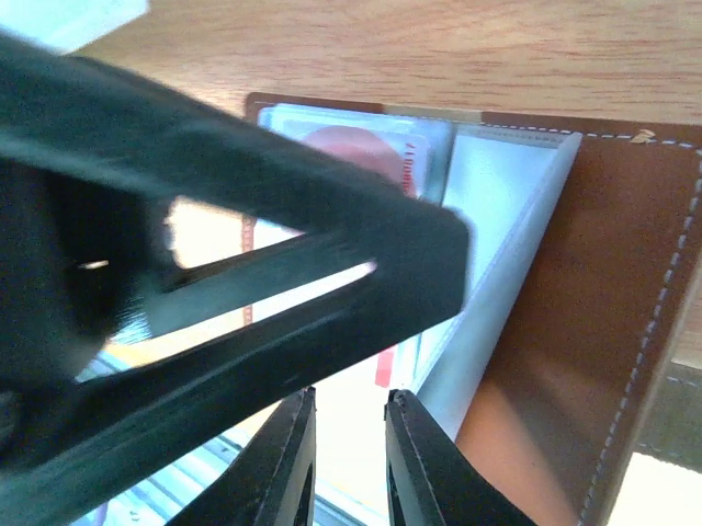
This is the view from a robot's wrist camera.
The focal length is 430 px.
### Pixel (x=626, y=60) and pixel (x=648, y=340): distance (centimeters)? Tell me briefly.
approx 7.0 cm

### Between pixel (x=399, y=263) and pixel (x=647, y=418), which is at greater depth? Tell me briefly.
I'd go with pixel (x=647, y=418).

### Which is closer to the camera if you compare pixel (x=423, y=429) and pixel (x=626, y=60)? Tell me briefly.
Looks like pixel (x=423, y=429).

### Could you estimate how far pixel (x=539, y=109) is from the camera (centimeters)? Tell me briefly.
I'd say 11.5 cm.

